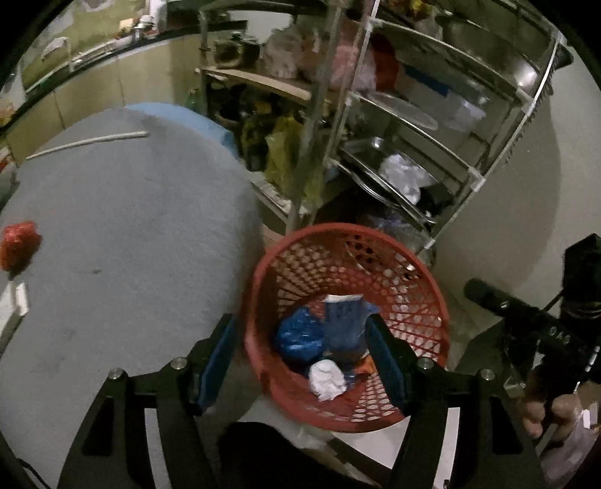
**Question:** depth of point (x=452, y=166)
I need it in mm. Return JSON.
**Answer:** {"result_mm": 594}

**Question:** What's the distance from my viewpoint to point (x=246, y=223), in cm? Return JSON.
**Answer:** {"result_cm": 21.9}

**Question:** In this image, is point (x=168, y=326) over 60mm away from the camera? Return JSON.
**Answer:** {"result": true}

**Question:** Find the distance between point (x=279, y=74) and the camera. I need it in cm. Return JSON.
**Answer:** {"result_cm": 49.8}

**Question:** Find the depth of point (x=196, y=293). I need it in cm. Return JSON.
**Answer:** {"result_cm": 15.6}

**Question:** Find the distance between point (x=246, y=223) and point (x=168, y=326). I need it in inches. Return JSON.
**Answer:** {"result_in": 4.8}

